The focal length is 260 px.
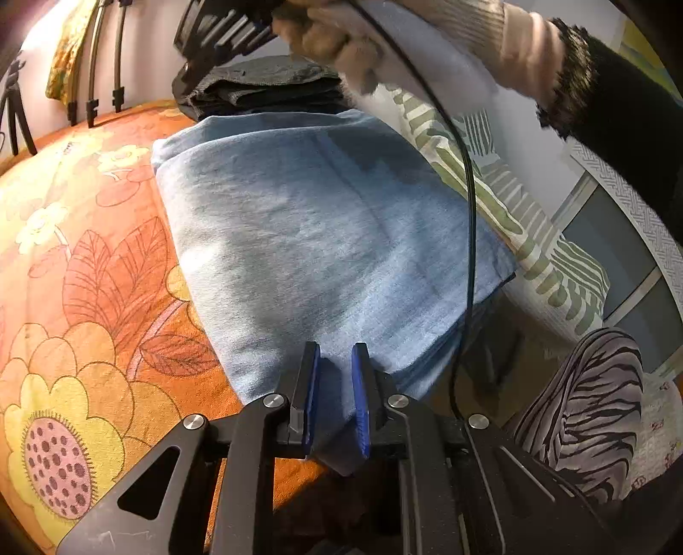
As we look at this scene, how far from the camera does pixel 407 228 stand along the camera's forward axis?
0.609 ft

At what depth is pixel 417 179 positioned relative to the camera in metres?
0.225

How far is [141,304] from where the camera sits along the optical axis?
0.120 metres

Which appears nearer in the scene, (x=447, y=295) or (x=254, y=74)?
(x=447, y=295)

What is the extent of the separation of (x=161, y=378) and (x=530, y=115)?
1486mm

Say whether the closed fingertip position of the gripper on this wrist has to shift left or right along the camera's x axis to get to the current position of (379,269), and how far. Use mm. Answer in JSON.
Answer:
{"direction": "right", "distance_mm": 26}

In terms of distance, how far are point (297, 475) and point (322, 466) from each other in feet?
0.043

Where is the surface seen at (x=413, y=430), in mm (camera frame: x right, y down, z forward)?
(21, 42, 62)

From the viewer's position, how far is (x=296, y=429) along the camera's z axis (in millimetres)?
67

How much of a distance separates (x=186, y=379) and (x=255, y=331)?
0.045m

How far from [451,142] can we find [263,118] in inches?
17.72

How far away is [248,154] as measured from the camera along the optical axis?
0.161 metres

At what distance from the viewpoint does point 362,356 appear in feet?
0.346

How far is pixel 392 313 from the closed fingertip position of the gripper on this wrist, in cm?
3.7

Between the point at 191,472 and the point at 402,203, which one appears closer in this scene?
the point at 191,472

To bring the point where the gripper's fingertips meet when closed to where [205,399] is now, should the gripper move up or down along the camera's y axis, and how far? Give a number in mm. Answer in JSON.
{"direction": "down", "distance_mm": 21}

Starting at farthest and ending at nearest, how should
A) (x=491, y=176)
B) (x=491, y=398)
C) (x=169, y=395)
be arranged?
(x=491, y=176) > (x=491, y=398) > (x=169, y=395)

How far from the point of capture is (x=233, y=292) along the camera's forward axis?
0.397 ft

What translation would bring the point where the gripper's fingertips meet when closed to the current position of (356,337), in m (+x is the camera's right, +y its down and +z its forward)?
(0.010, -0.007, 0.001)

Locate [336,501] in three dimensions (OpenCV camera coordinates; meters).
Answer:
(0.000, 0.101, 0.088)

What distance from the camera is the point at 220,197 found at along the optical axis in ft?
0.477

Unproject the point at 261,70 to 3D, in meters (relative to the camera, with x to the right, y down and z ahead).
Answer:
(-0.128, -0.354, 0.316)

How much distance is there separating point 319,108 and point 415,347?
0.376 m

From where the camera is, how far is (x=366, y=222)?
177 millimetres

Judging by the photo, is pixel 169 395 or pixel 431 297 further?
pixel 431 297

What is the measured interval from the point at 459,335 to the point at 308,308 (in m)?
0.093

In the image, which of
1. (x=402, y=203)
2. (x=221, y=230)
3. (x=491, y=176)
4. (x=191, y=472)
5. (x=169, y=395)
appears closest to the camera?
(x=191, y=472)
